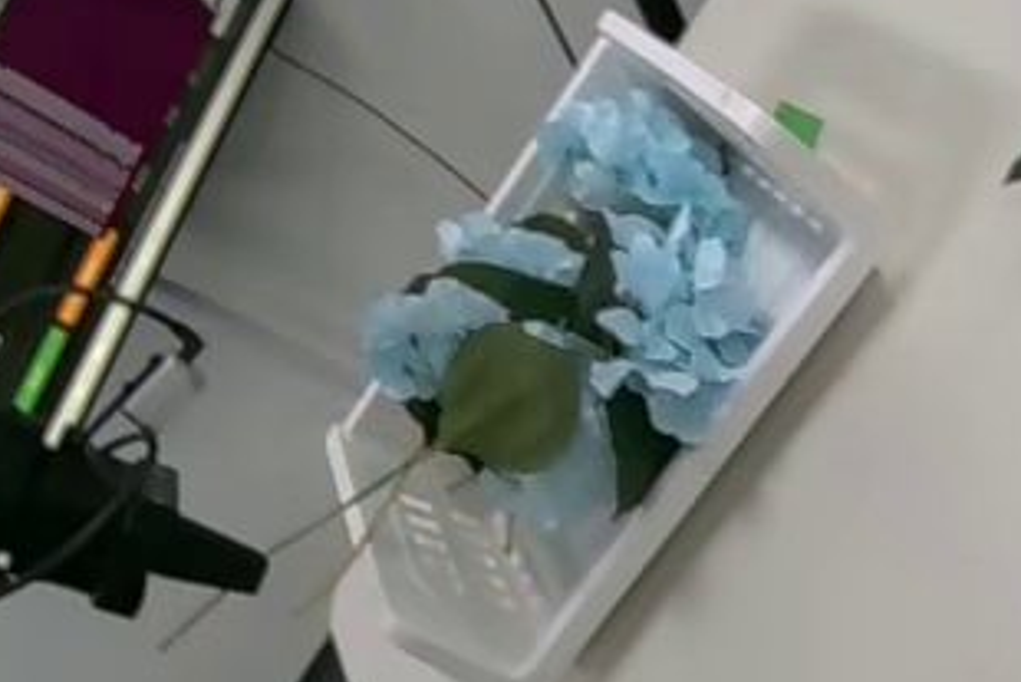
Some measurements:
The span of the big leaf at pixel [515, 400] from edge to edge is 77mm.
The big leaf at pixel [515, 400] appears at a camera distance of 699mm.
